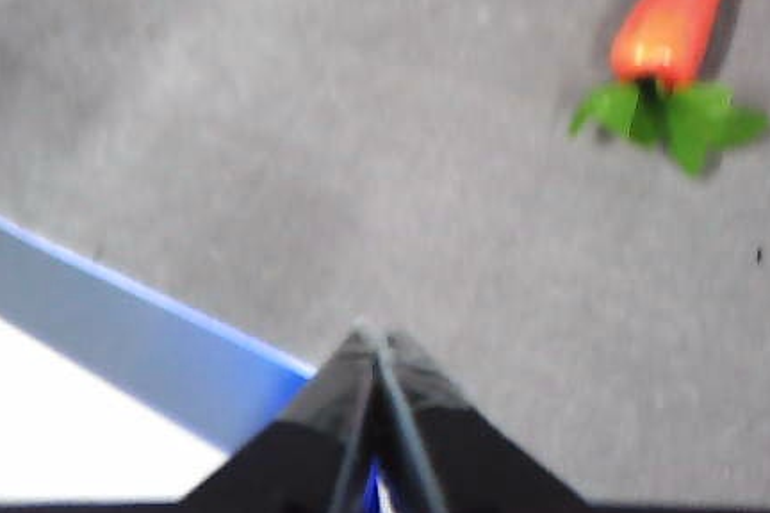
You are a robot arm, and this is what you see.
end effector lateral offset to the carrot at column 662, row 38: 13.2 cm right
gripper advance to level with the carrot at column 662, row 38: 25.8 cm
